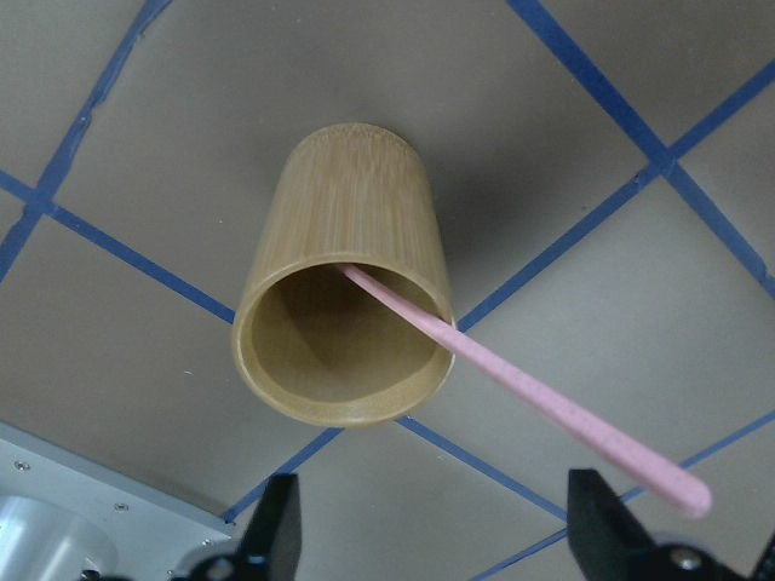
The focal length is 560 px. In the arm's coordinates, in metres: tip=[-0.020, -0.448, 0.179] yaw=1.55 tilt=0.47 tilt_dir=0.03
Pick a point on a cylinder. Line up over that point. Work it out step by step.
Cylinder: pixel (321, 351)
Where the gripper would land: (402, 222)
Error right in the picture ≈ -0.041 m
Error up in the picture ≈ -0.022 m
Picture right, in the arm's axes = (cos(yaw), sin(yaw)) = (cos(1.55), sin(1.55)) = (0.021, 1.000)
Picture up, in the arm's axes = (-sin(yaw), cos(yaw)) = (-1.000, 0.021)
Move = error right × picture right + error up × picture up = -0.041 × (0.021, 1.000) + (-0.022) × (-1.000, 0.021) = (0.021, -0.041) m
New position = tip + move = (-0.020, -0.448) + (0.021, -0.041) = (0.001, -0.489) m
Length of the move = √(0.021² + (-0.041)²) = 0.046 m
Lined up to begin with (within 0.02 m)? 0.046 ≥ 0.02, so no
